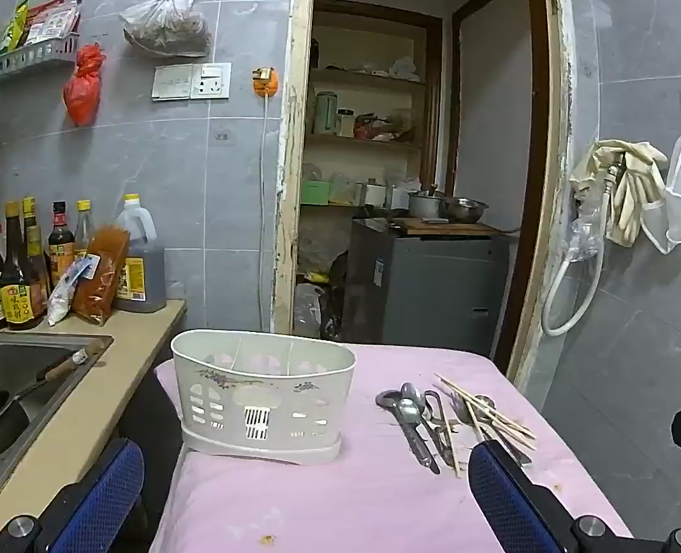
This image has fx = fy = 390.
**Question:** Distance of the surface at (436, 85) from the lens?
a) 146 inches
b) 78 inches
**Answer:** b

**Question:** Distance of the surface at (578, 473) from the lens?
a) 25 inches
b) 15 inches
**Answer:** b

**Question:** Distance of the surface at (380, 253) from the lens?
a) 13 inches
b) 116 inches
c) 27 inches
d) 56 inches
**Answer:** d

